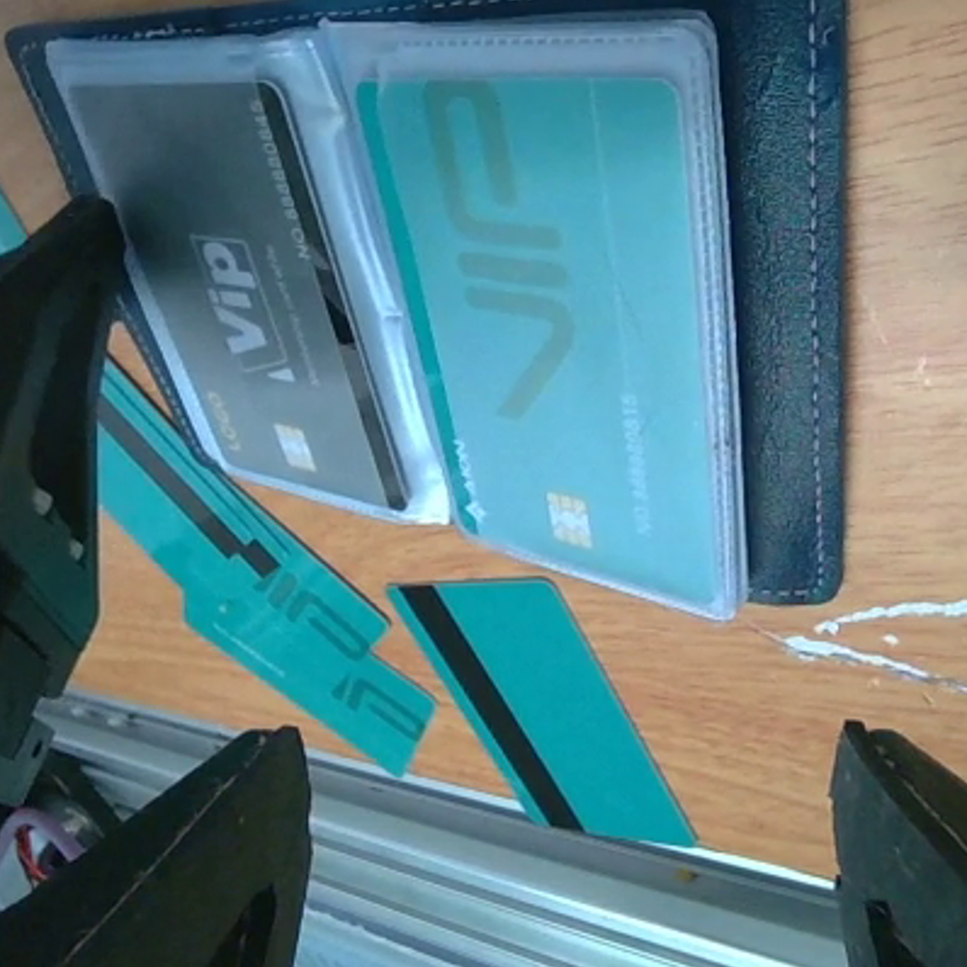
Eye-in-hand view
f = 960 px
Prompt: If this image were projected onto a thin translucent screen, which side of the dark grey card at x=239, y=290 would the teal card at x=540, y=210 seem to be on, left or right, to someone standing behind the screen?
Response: left

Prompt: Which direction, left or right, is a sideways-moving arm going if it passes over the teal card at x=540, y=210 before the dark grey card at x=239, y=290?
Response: left

